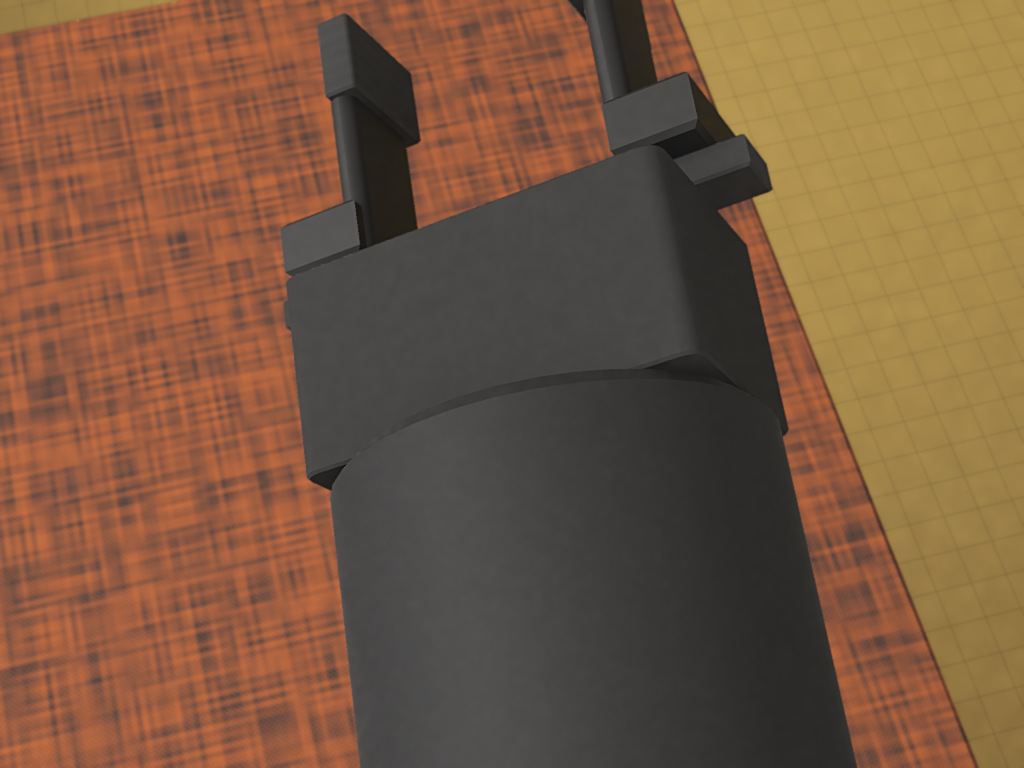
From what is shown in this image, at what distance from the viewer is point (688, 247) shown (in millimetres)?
261

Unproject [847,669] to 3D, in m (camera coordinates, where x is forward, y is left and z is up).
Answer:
(0.534, -0.105, -0.089)

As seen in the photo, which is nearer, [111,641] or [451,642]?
[451,642]

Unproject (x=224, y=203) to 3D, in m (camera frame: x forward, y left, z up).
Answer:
(0.613, 0.103, 0.065)

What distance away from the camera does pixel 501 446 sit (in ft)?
0.800

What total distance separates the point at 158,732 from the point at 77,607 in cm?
5.0

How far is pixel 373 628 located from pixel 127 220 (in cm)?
38.8

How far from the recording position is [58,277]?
1.960 feet

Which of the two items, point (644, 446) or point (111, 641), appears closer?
point (644, 446)

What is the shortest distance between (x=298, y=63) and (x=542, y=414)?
427 mm

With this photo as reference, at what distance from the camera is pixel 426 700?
23.8 cm

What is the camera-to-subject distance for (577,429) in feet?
0.799

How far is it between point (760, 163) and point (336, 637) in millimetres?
295

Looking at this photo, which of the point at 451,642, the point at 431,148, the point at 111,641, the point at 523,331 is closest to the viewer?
the point at 451,642

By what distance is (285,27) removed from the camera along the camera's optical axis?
0.652m

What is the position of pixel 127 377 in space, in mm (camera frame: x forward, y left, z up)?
(579, 130, 2)

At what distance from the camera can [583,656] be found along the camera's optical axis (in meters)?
0.231

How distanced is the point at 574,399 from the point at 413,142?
0.327 feet

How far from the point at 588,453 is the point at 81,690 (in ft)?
1.080

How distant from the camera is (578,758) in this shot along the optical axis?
22.6 cm

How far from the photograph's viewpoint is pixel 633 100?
11.00 inches

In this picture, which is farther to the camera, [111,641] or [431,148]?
[431,148]

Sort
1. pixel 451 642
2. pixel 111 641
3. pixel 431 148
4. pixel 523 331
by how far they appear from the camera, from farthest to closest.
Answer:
pixel 431 148, pixel 111 641, pixel 523 331, pixel 451 642
